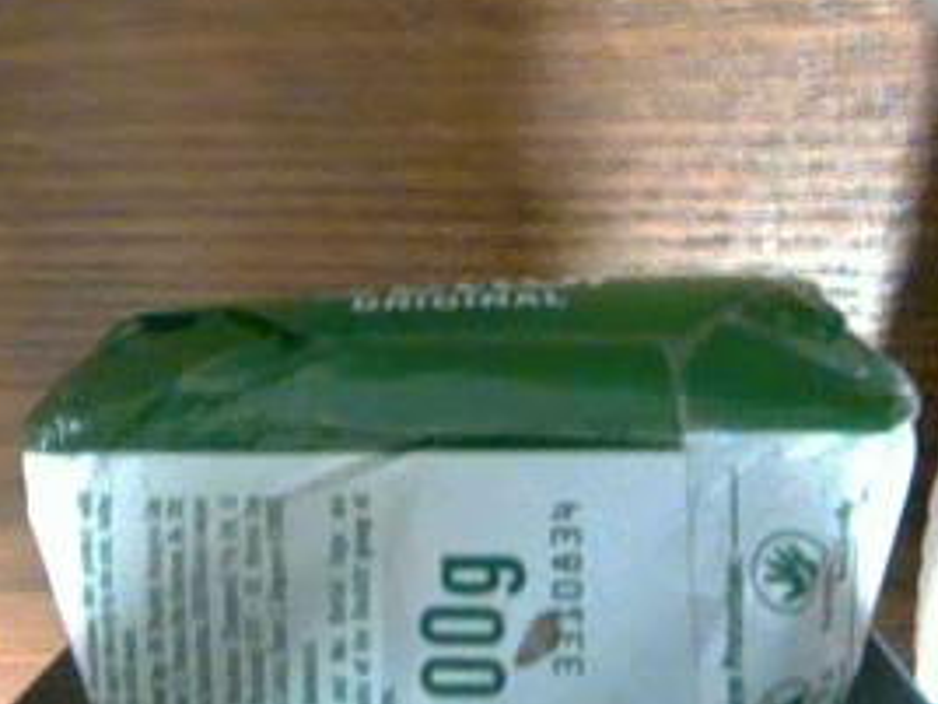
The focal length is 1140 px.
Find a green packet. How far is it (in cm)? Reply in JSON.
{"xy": [463, 527], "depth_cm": 6.3}
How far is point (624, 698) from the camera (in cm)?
6.4
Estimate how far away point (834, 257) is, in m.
0.119
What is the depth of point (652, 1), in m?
0.111
